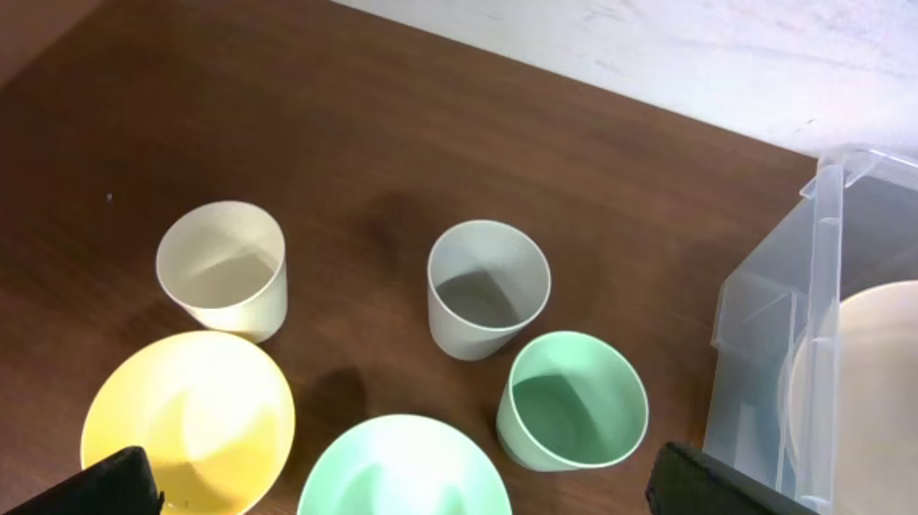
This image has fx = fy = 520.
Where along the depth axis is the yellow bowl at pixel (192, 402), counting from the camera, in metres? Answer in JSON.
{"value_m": 0.35}
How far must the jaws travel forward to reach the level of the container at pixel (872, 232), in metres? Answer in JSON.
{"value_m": 0.25}
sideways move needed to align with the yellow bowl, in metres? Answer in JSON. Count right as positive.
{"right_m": -0.15}
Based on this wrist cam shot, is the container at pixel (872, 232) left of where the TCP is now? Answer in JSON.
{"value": false}
